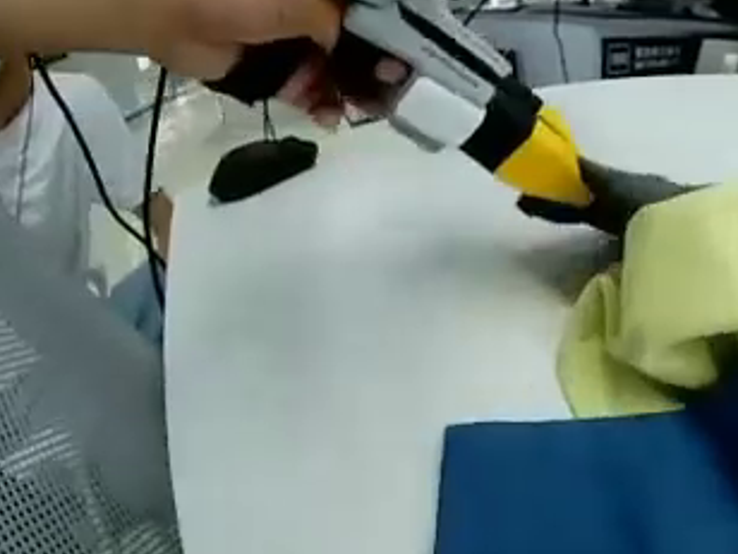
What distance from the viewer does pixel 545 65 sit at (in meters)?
2.160

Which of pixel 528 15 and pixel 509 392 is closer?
pixel 509 392

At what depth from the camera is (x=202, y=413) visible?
0.677ft

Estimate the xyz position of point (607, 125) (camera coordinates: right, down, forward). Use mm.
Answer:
(206, -146, 414)

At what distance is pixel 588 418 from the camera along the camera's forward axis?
152 mm

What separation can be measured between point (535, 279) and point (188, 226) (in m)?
0.289

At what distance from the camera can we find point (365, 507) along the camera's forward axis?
0.147 m

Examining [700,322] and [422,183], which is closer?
[700,322]

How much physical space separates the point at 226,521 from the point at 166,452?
0.066m

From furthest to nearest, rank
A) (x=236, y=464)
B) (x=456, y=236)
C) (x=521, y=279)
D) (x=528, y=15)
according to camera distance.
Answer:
(x=528, y=15), (x=456, y=236), (x=521, y=279), (x=236, y=464)

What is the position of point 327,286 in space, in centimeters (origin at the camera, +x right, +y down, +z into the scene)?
(-2.2, 0.5, 26.4)

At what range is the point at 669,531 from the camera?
0.356ft

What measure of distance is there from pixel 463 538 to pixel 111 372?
0.583ft

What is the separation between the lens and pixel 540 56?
2.164 meters

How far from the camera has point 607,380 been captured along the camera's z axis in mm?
162

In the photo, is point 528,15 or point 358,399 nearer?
point 358,399

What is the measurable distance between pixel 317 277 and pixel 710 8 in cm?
258.4

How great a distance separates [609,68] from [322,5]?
214.7 cm

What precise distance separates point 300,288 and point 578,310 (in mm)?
143

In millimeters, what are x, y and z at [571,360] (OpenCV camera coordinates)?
(74, 30, 174)

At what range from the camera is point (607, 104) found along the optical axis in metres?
0.484

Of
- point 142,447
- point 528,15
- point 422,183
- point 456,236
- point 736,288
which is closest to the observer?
point 736,288

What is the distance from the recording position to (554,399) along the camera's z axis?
164 mm
